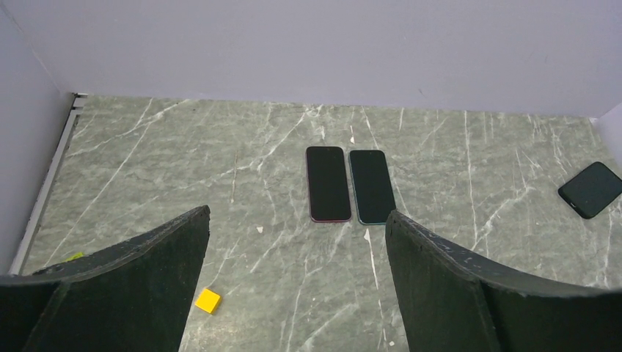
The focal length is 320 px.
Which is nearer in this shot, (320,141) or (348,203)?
(348,203)

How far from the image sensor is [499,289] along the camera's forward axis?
6.1 centimetres

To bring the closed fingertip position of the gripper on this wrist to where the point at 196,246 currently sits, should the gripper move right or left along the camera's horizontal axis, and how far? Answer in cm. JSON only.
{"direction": "left", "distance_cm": 4.1}

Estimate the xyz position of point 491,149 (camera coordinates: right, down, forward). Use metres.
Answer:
(0.380, -0.059, 0.662)

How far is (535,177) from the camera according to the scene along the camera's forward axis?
642 millimetres

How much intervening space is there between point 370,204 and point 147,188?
0.375m

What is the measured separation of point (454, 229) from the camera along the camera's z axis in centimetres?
55.8

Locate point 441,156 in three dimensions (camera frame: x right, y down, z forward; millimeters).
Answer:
(265, -43, 635)

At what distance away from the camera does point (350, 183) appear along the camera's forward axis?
57.3cm

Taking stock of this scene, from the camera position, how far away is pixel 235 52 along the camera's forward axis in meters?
0.539

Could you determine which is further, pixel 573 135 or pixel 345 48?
pixel 573 135

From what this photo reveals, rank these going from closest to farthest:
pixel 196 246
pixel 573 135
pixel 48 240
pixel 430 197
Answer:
pixel 196 246 → pixel 48 240 → pixel 430 197 → pixel 573 135

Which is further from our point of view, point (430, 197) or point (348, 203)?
point (430, 197)

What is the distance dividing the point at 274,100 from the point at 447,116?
37.7 cm

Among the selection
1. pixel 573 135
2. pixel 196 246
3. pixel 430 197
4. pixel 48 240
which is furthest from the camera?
pixel 573 135

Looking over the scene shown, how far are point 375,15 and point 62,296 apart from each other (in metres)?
0.539

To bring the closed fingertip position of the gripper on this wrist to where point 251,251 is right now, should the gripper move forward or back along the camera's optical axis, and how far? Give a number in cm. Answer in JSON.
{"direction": "forward", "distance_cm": 34.1}

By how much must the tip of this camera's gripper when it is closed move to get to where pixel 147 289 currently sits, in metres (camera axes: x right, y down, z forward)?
(-0.042, 0.015, -0.057)

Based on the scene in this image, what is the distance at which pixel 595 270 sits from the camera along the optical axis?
55.8 cm

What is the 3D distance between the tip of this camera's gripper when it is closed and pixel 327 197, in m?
0.400

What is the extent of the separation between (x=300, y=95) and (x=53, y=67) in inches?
17.19

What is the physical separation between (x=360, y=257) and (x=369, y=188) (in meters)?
0.125

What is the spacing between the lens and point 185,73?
0.571m

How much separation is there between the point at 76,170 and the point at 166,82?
21.5 centimetres

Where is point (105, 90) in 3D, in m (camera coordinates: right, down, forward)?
(-0.386, -0.165, 0.592)

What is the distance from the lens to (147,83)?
1.918ft

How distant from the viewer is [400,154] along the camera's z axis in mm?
622
